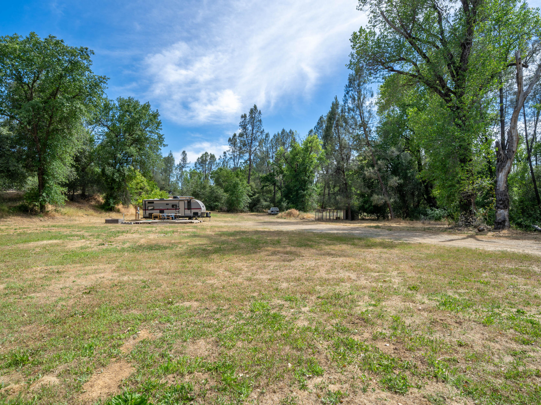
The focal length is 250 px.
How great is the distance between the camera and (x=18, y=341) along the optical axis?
3.22 metres

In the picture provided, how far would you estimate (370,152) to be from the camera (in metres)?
27.3

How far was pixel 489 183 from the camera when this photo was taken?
649 inches

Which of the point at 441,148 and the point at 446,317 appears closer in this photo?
the point at 446,317

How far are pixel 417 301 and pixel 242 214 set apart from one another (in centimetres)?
4213

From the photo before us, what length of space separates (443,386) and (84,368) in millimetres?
3684

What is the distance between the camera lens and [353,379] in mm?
2523

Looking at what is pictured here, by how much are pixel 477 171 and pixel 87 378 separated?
2120 cm

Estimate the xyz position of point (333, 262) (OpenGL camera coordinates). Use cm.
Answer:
(193, -184, -758)

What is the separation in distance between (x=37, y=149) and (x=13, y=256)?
18.3 meters

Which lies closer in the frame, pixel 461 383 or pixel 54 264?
pixel 461 383

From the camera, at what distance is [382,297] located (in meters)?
4.67

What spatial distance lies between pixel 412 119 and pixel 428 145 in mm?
5907

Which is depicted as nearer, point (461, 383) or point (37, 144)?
point (461, 383)

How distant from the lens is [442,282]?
556cm

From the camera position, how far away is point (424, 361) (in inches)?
110

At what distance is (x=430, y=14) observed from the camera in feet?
51.3

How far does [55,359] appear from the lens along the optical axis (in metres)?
2.81

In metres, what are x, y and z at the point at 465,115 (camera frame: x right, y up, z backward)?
(12.28, 5.46, -15.56)

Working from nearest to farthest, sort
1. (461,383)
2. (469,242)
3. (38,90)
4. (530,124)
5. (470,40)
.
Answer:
(461,383) < (469,242) < (470,40) < (38,90) < (530,124)

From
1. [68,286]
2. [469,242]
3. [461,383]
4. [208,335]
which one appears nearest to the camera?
[461,383]

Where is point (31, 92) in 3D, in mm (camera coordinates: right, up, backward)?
(-19063, 8770, -19611)

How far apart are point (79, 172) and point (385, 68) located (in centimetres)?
3584
